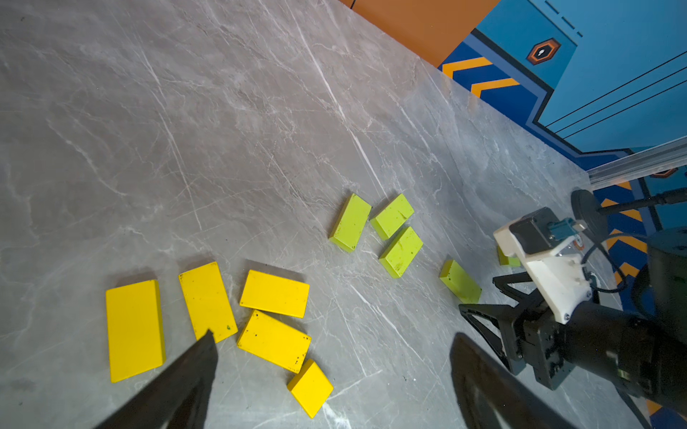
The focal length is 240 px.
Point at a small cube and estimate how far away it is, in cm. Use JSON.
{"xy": [311, 388], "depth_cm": 21.3}
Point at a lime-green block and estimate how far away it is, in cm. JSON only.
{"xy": [397, 258], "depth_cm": 29.2}
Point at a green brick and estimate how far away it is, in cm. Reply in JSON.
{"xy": [397, 212], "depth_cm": 31.2}
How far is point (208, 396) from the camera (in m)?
0.086
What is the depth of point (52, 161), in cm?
19.4
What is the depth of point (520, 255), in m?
0.237
